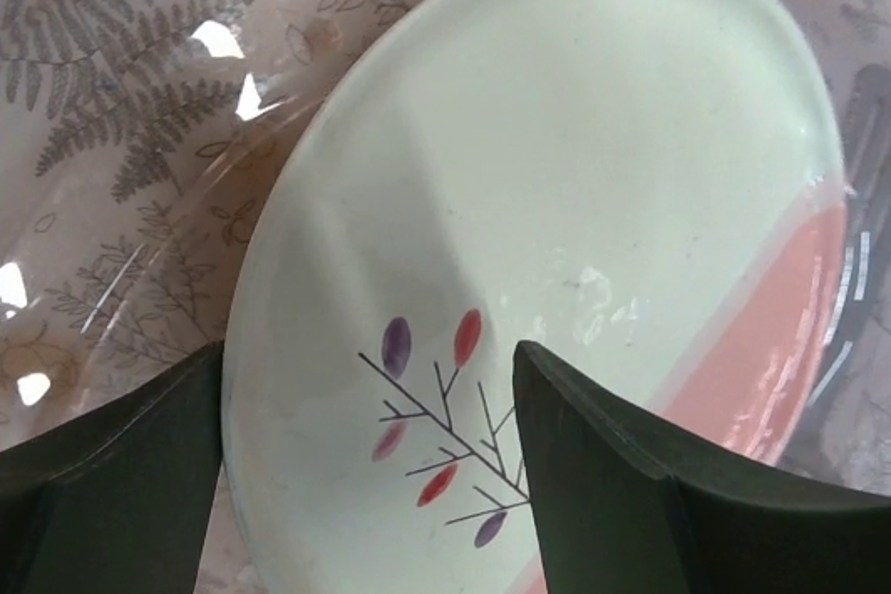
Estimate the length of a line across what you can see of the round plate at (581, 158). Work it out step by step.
Actual size ~ 22.1 cm
Edges: (251, 552), (803, 38)
Size in pixels = sqrt((803 - 251)**2 + (552 - 38)**2) = 754 px
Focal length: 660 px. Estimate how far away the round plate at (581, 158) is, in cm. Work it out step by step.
Depth = focal length * actual size / size in pixels = 660 * 22.1 / 754 = 19.3 cm
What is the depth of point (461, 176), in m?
0.17
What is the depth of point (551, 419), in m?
0.12
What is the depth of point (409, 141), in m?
0.16
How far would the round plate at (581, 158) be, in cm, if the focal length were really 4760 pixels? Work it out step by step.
Depth = focal length * actual size / size in pixels = 4760 * 22.1 / 754 = 139.5 cm
